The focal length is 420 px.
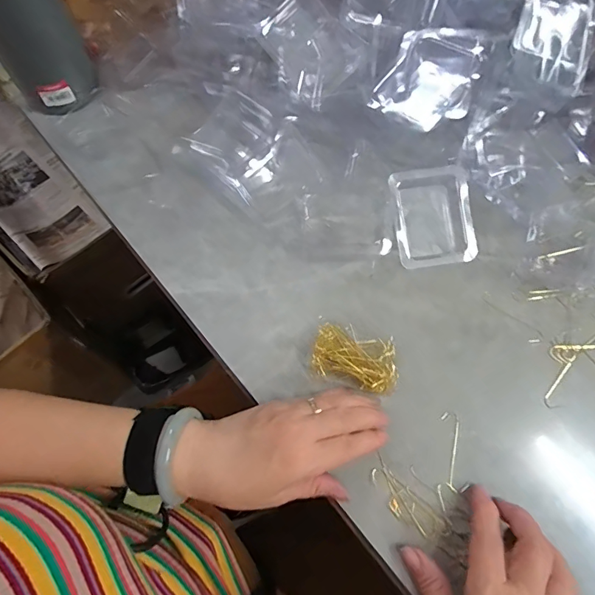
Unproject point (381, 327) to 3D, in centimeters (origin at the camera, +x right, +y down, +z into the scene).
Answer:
(7.7, 2.7, 38.8)

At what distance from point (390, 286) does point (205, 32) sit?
33.8cm

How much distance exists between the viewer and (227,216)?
434 mm

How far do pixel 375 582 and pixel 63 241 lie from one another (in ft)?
2.543

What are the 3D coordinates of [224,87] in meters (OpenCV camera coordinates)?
(-0.081, -0.232, 0.467)

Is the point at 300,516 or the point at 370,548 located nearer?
the point at 370,548

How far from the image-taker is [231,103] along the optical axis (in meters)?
0.457

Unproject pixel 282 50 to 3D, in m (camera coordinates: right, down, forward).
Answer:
(-0.015, -0.255, 0.437)

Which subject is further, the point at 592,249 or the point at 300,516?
the point at 300,516

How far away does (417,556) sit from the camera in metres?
0.310

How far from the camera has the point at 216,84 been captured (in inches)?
18.51

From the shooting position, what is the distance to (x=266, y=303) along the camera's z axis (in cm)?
39.9

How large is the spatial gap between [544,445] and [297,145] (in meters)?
0.378

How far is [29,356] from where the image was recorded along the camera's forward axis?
76.1cm

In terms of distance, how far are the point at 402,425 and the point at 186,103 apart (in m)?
0.408

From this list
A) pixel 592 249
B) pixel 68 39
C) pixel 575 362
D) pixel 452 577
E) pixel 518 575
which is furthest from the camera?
pixel 68 39

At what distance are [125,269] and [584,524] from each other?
925 millimetres

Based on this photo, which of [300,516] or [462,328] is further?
[300,516]

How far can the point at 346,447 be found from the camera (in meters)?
0.312

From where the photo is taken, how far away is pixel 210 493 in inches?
11.69

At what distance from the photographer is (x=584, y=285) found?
1.349ft

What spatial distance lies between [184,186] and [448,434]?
35.0 centimetres

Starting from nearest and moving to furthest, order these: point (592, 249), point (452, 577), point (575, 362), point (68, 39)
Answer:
point (452, 577), point (575, 362), point (592, 249), point (68, 39)
